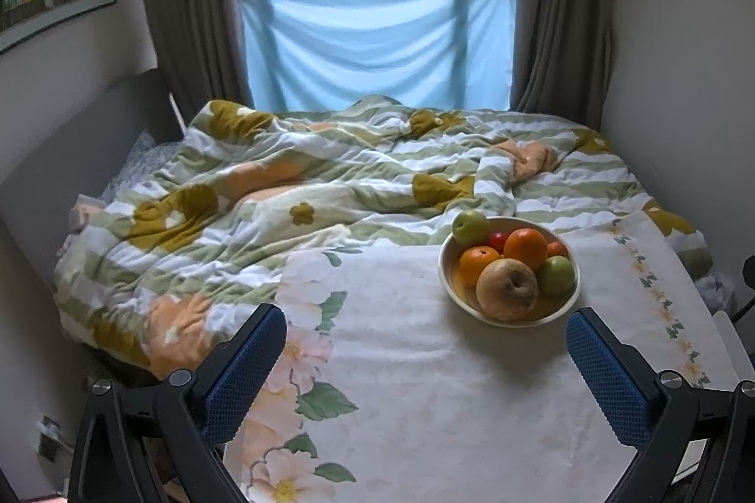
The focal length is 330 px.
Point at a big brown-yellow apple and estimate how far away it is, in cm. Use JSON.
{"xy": [507, 289], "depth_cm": 34.7}
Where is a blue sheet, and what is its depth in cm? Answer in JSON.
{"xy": [376, 44], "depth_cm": 141.6}
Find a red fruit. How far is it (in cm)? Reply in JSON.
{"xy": [498, 240], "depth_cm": 44.9}
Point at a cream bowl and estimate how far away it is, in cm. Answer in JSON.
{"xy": [571, 298], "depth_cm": 38.7}
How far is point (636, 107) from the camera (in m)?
1.126
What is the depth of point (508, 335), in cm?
38.7
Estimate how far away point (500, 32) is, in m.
1.421
